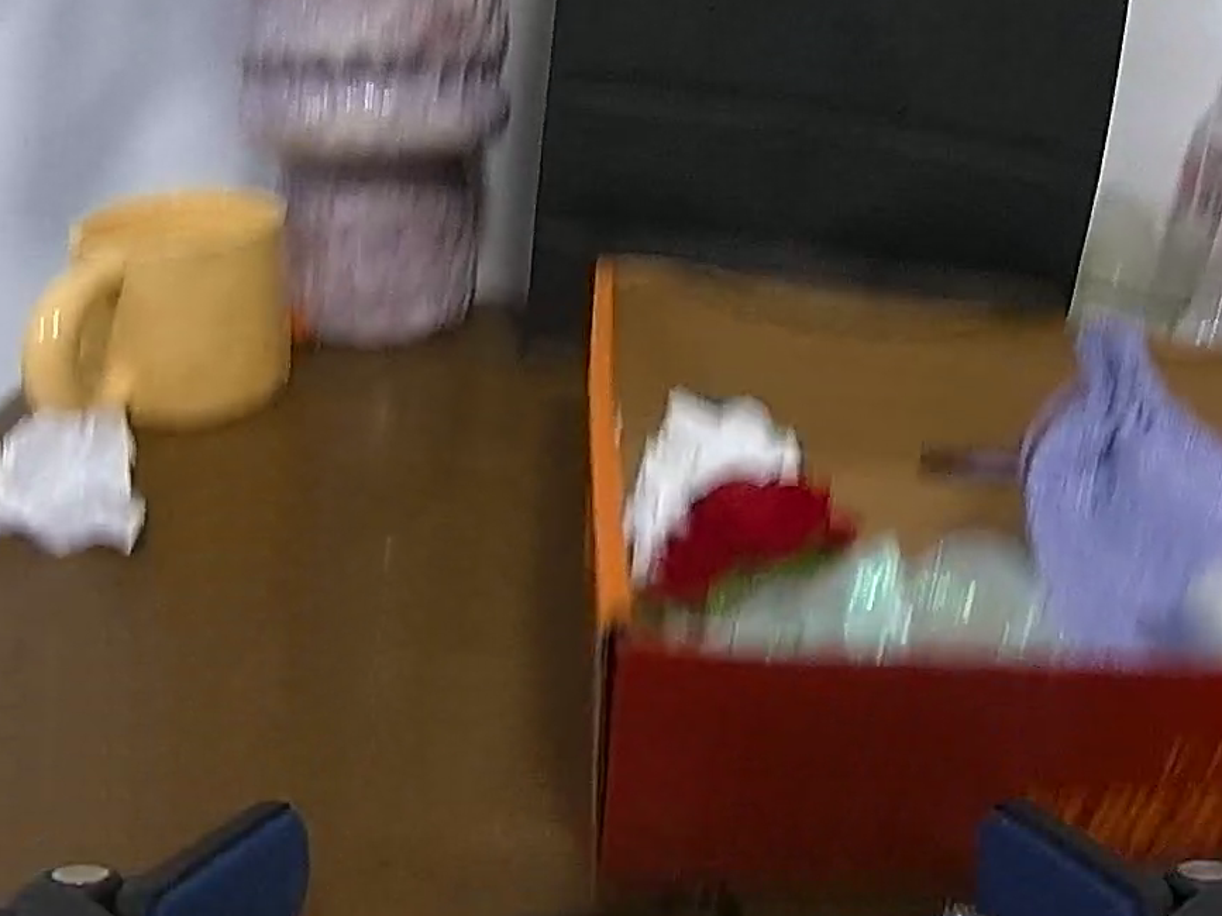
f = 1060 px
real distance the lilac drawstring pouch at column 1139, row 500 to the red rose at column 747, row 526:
5.0 inches
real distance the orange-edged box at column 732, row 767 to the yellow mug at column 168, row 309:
11.9 inches
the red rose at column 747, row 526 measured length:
2.0 inches
